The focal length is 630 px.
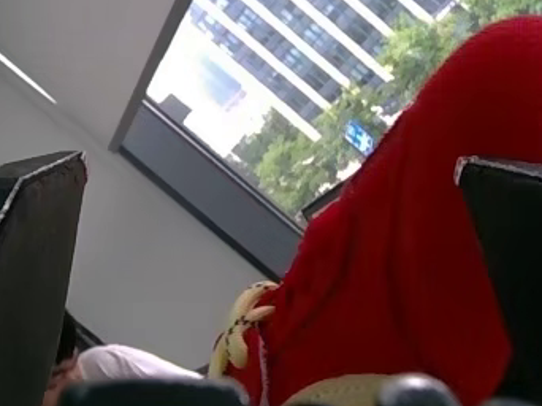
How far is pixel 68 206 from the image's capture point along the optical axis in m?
0.096

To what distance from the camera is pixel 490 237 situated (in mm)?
96

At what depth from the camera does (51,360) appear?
0.086 metres

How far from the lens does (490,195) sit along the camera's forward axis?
96 mm

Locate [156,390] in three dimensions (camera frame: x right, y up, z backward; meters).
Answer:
(-0.009, -0.015, -0.051)

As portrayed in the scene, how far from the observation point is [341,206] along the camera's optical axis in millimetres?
169

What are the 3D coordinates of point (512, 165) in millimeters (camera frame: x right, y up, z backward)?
(35, 6, -93)

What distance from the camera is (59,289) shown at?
0.297ft

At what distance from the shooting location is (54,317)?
8.8 centimetres

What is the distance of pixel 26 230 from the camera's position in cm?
7.4

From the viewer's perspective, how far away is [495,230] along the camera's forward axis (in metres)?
0.094
